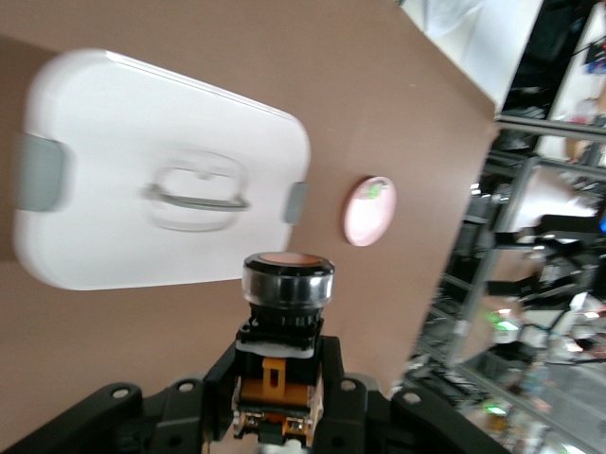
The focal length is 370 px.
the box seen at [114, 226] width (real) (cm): 32.6
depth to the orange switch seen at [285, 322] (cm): 13.1
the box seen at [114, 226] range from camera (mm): 375
